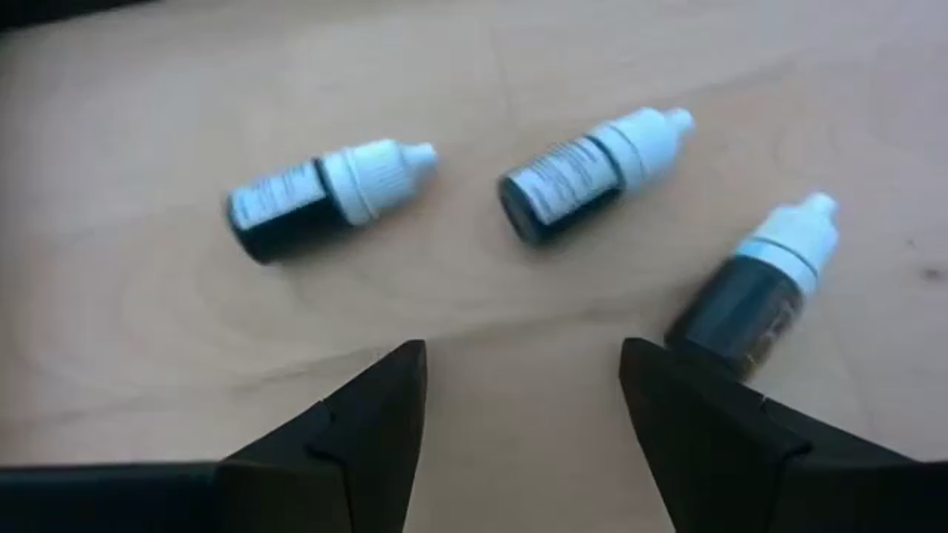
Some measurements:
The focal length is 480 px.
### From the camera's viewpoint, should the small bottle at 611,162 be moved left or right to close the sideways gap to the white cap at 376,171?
left

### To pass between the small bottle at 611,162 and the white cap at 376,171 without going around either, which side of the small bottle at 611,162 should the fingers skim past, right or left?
left

